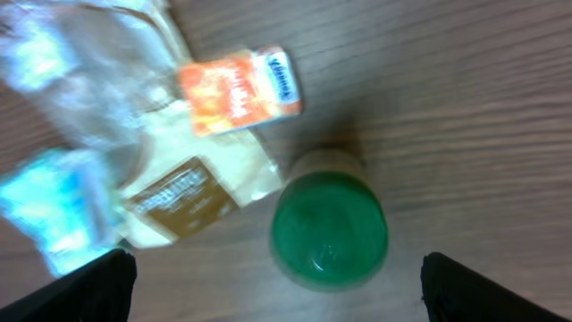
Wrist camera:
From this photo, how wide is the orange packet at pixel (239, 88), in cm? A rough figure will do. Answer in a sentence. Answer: Side to side, the width of the orange packet at pixel (239, 88) is about 5 centimetres.
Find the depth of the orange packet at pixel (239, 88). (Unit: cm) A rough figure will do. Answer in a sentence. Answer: In this image, the depth of the orange packet at pixel (239, 88) is roughly 20 centimetres.
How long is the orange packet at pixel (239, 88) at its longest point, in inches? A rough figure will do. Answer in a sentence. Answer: The true length of the orange packet at pixel (239, 88), not its pixel size, is 3 inches.
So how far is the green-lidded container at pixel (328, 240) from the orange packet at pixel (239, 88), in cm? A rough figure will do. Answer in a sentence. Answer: Going straight from the green-lidded container at pixel (328, 240) to the orange packet at pixel (239, 88) covers 12 centimetres.
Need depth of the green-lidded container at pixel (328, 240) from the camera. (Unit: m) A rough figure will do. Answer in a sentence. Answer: Relative to the camera, the green-lidded container at pixel (328, 240) sits at a depth of 0.16 metres.
